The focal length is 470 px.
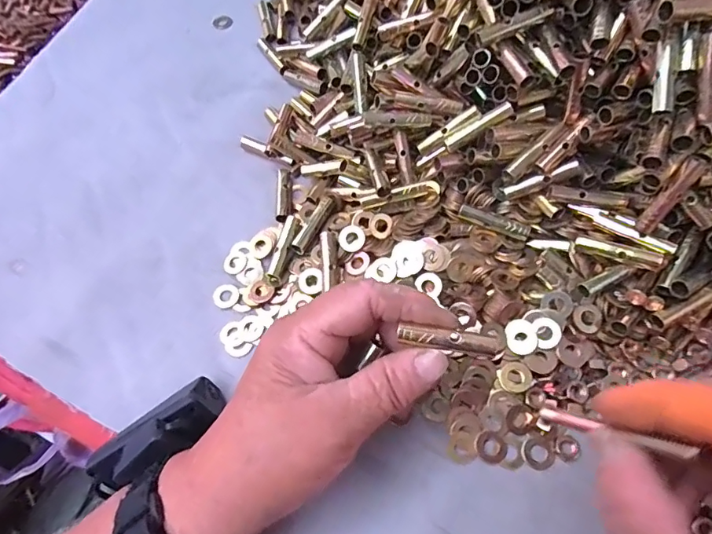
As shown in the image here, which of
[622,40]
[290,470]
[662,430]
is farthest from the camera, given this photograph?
[622,40]

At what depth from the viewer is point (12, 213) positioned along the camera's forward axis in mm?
318

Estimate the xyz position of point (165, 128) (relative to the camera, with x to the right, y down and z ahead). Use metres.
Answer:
(-0.146, -0.107, 0.361)

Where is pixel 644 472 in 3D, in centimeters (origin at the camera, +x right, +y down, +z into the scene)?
(9.8, 7.0, 16.0)

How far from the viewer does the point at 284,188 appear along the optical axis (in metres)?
0.327

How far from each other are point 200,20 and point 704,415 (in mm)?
454

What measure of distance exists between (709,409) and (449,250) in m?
0.161

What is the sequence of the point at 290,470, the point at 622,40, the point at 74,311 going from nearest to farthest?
the point at 290,470
the point at 622,40
the point at 74,311

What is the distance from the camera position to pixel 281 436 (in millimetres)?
187

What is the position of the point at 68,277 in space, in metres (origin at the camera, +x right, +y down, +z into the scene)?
(-0.182, 0.007, 0.298)

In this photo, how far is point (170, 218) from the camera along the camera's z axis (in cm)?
32.4

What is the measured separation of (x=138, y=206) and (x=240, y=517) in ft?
0.732

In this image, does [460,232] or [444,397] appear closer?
[444,397]

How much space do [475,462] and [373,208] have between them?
160 millimetres

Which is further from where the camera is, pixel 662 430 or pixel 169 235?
pixel 169 235

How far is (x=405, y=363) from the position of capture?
20.5 cm

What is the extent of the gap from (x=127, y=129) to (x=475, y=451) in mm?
330

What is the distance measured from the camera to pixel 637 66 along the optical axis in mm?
252

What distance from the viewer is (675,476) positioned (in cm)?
15.5

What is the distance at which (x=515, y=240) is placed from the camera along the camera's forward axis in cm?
28.6

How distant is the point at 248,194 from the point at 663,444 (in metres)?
0.277

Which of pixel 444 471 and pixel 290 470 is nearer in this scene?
pixel 290 470

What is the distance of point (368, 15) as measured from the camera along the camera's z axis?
341 mm
